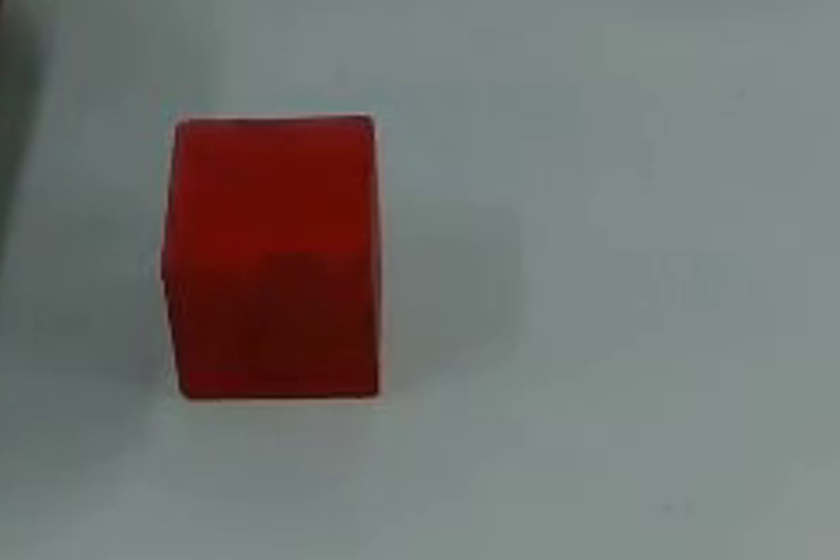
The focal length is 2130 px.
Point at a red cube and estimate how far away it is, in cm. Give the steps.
Pixel: (274, 201)
Edges: (271, 120), (271, 397)
Size in pixels = 397 − 120 = 277 px
True size ≈ 6.6 cm
Distance = focal length × true size / size in pixels = 2130 × 6.6 / 277 = 50.8 cm
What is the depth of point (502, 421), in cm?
51.2
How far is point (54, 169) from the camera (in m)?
0.577
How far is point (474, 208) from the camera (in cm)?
56.0
